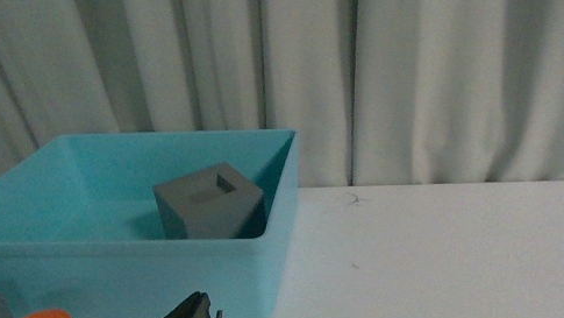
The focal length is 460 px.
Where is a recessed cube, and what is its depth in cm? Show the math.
Pixel: (213, 203)
Edges: (157, 204), (262, 199)
Size in the image = √((262 - 157)² + (204 - 199)²) = 105 px
True size ≈ 11.8 cm
Depth = focal length × true size / size in the image = 460 × 11.8 / 105 = 51.7 cm
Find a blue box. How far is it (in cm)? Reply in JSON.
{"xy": [65, 230], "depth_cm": 59.4}
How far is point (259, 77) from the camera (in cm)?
59.3
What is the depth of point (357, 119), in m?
0.61
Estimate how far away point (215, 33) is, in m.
0.54
